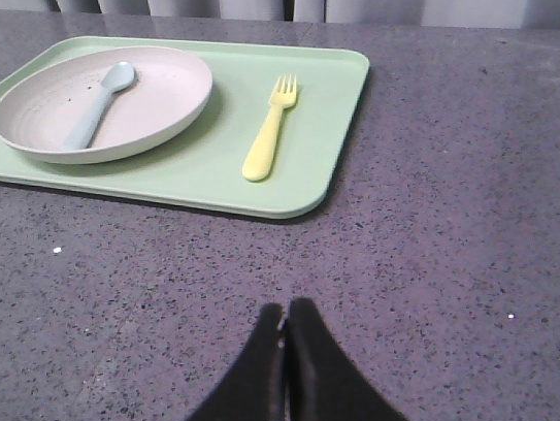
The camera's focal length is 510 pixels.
[request] what depth is the spot at pixel column 536, row 321 at
No need to be exact.
[reply] 11 inches
[request] Estimate how far from the lens the spot at pixel column 535, row 13 is. No need to be exact.
[reply] 23 inches
[request] depth check: the spot at pixel column 3, row 195 beyond the spot at pixel column 370, row 400? (yes/no)
[reply] yes
[request] distance camera the spot at pixel column 498, row 217
No need to be exact.
[reply] 14 inches
[request] Estimate depth: the spot at pixel column 354, row 270. No need to be exact.
[reply] 13 inches
